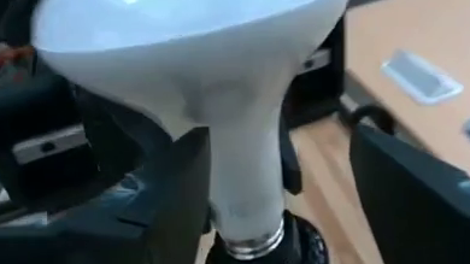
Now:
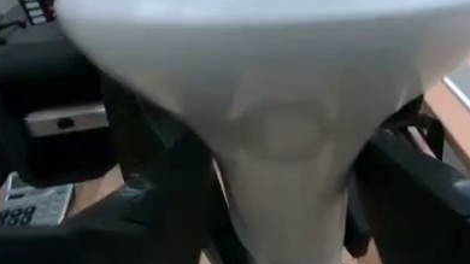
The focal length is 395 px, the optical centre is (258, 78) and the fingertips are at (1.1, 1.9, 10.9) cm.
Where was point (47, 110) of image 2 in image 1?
[30, 139]
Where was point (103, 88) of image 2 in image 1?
[78, 108]
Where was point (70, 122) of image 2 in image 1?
[52, 146]
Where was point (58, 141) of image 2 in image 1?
[43, 165]
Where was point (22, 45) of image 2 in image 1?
[0, 86]
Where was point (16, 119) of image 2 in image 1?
[5, 151]
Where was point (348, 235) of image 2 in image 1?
[285, 175]
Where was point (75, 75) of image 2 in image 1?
[52, 102]
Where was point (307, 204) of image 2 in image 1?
[247, 155]
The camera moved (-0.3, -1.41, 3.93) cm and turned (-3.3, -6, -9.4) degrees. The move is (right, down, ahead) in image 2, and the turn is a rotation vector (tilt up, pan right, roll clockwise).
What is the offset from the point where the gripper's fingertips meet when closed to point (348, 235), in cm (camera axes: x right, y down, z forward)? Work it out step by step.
In image 1: (285, 175)
Lens distortion: small
With the camera's turn undone = (285, 175) rotated by (3.3, 6, 9.4) degrees = (312, 159)
Disparity in y = 159 - 235 = -76 px
Pixels from centre = 159 - 78 = 81 px
Depth = (focal length · move down - pixels from centre · move ahead) / disparity = (395 · (-1.41) - 81 · 3.93) / (-76) = (-556.95 - 318.33) / (-76) = -875.28 / (-76) = 11.5 cm
Right of the camera = (x - centre x) · depth / focal length = (348 - 258) · 11.5 / 395 = 2.6 cm
Down from the camera = (y - centre y) · depth / focal length = (235 - 78) · 11.5 / 395 = 4.6 cm
From the fingertips = (right, down, depth) - fingertips = (2.6, 4.6, 11.5) - (1.1, 1.9, 10.9) = (1.5, 2.7, 0.6) cm
Between the fingers? no
